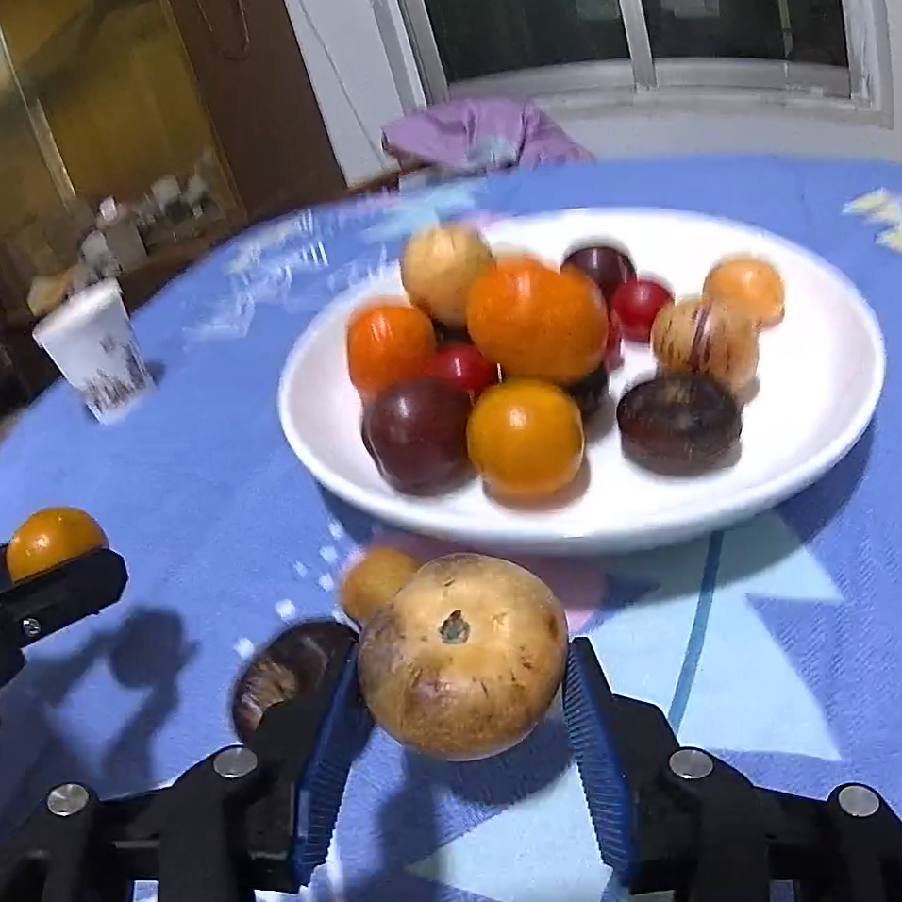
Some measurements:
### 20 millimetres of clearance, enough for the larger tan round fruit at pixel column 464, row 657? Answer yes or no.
no

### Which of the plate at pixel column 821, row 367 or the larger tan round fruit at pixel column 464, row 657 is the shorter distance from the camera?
The larger tan round fruit is closest.

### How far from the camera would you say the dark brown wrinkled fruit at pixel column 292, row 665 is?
Roughly 157 millimetres from the viewpoint.

